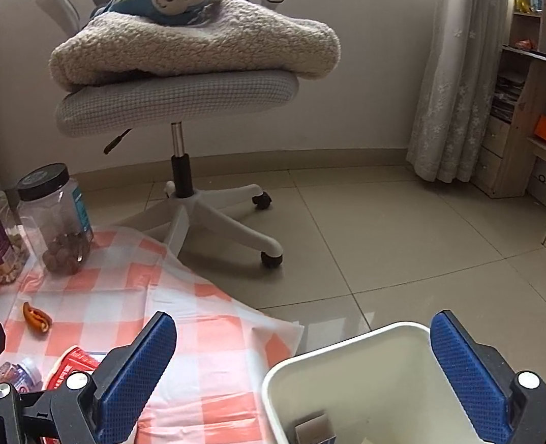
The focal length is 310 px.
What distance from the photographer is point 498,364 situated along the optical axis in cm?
6.5

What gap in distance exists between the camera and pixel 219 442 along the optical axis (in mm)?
241

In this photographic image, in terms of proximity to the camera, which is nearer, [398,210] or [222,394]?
[222,394]

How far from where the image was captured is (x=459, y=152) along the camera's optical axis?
1.14 m

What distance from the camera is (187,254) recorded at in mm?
883

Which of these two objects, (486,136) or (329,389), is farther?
(486,136)

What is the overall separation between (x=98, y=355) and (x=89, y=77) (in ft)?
1.45

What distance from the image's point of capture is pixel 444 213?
3.561ft

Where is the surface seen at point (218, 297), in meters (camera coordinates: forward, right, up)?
(0.433, -0.078, -0.107)

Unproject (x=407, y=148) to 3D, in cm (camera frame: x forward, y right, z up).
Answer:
(142.0, 66.0, 37.0)

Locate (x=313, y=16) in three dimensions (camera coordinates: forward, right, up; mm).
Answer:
(1046, 139, 819)

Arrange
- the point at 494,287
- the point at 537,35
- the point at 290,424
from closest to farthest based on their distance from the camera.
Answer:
the point at 290,424, the point at 494,287, the point at 537,35

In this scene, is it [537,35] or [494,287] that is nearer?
[494,287]

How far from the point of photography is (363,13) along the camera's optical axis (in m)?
1.06

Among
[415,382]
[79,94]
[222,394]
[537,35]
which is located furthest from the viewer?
[537,35]

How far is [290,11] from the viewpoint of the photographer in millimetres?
1025

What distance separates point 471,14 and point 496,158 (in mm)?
656

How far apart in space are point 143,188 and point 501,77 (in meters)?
1.69

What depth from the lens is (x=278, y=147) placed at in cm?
133.1

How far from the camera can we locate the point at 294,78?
556 mm

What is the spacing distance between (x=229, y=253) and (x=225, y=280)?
0.377 ft

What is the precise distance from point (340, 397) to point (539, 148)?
4.718ft

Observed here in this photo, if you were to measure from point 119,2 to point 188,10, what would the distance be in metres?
0.17
